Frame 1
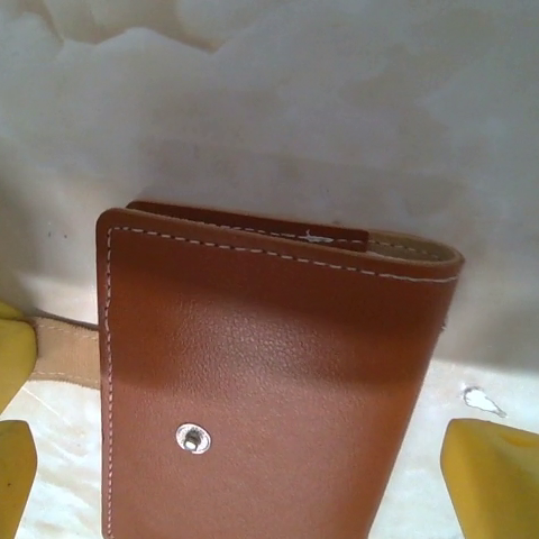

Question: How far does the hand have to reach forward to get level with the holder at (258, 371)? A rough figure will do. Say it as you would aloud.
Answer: One centimetre

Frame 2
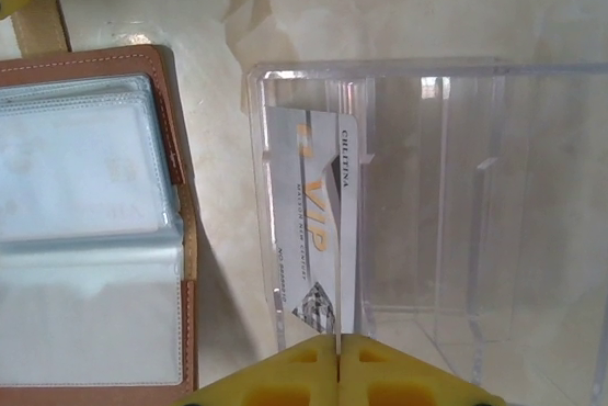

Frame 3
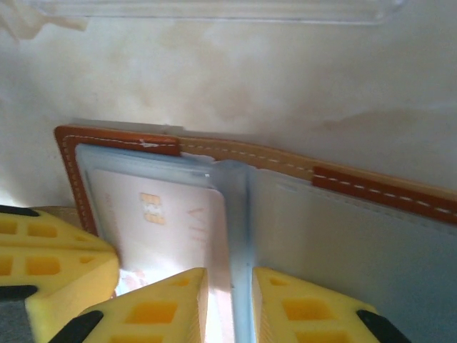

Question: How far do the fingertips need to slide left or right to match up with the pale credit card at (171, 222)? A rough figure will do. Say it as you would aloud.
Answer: Two centimetres left

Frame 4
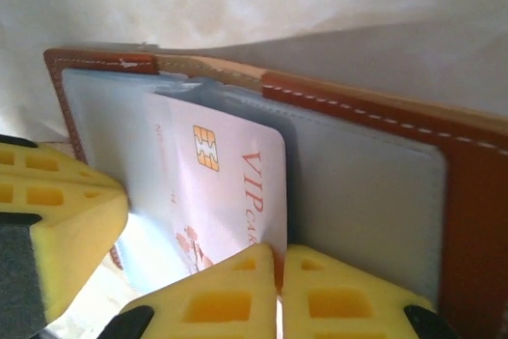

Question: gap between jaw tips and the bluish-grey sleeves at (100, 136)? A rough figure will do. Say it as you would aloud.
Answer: Eight centimetres

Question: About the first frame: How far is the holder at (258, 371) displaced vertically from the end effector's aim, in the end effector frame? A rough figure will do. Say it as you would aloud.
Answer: One centimetre up

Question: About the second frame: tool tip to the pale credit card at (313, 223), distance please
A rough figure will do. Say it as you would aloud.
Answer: Seven centimetres

